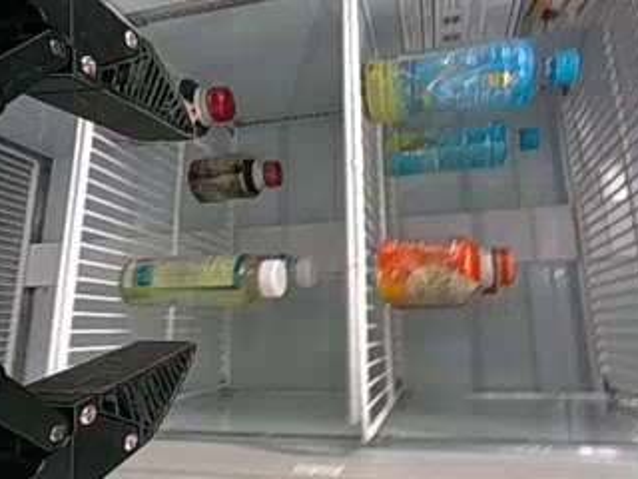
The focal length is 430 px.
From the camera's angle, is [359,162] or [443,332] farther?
[443,332]

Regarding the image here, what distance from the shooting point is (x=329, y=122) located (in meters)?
0.766

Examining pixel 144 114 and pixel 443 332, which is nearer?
pixel 144 114

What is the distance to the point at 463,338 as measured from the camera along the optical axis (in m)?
0.657

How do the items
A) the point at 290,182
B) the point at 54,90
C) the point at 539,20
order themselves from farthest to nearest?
the point at 290,182 → the point at 539,20 → the point at 54,90

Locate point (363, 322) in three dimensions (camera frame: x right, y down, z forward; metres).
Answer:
(0.036, 0.065, 0.341)

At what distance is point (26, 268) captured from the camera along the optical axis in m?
0.866

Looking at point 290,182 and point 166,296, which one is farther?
point 290,182

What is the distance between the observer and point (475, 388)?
0.642 meters

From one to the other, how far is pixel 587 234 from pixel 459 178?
0.208 metres

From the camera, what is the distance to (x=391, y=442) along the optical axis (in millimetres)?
360

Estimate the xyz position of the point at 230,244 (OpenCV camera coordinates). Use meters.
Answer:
(-0.152, 0.009, 0.760)

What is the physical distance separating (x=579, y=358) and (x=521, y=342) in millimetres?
81

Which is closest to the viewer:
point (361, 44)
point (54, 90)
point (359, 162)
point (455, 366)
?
point (54, 90)

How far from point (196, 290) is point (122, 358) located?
311 millimetres

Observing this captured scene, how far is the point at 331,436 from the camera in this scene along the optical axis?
1.237ft

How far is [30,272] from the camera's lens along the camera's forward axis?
2.834 ft

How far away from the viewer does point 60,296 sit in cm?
41.8

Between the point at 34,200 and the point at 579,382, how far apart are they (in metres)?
1.027

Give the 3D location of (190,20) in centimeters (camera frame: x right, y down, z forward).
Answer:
(-15.5, -26.5, 53.0)

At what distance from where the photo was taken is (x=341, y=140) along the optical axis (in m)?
0.758

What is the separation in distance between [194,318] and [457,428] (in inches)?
17.36

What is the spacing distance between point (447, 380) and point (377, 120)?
1.371ft
